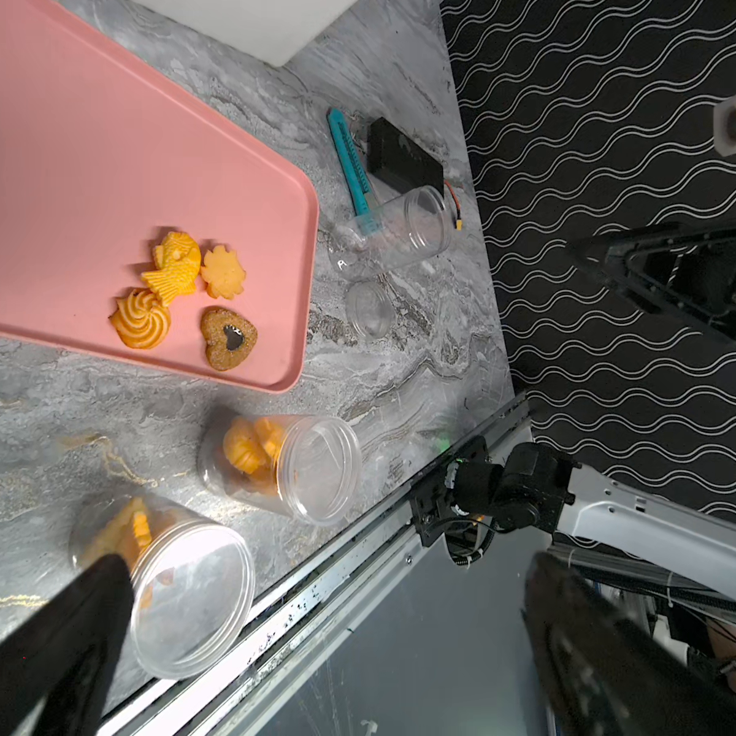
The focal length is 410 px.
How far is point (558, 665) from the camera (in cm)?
8.4
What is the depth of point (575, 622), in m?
0.078
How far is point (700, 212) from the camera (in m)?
0.576
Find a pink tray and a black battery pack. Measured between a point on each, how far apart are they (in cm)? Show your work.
Pink tray: at (39, 154), depth ≈ 27.1 cm
Black battery pack: at (403, 164), depth ≈ 53.5 cm
Gap across the image ≈ 30.4 cm
Depth gap = 53.5 - 27.1 = 26.4 cm
Straight-line distance = √(gap across the image² + depth gap²) = √(30.4² + 26.4²) = 40.3 cm
